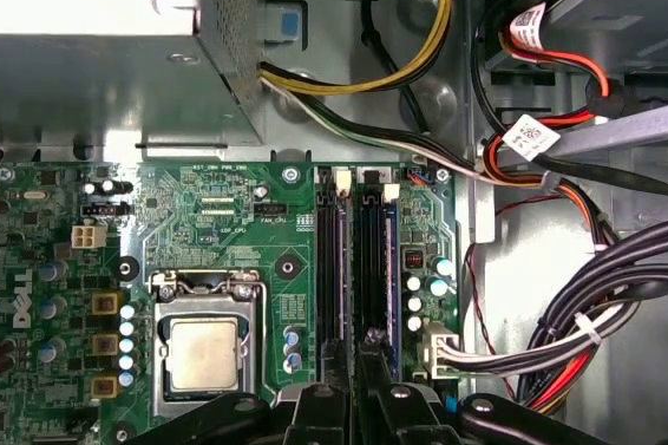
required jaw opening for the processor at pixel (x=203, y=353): 3 cm
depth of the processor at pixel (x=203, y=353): 21 cm
